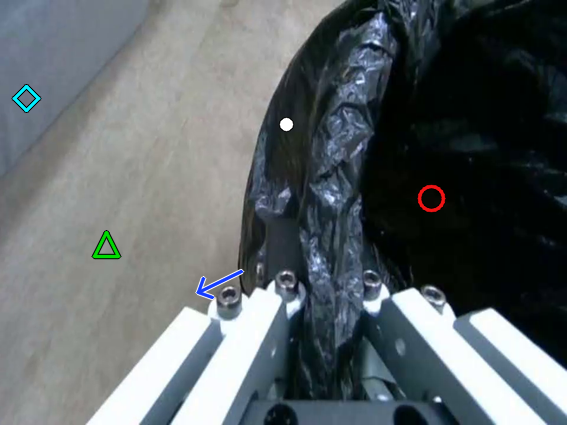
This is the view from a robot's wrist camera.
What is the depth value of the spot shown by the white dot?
14.0 cm
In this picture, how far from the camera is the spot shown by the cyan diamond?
39.2 cm
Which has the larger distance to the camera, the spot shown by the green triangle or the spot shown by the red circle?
the spot shown by the green triangle
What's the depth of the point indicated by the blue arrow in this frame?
45.4 cm
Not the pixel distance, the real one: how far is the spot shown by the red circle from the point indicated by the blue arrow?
35.4 cm
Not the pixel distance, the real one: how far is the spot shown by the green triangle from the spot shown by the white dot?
40.6 cm
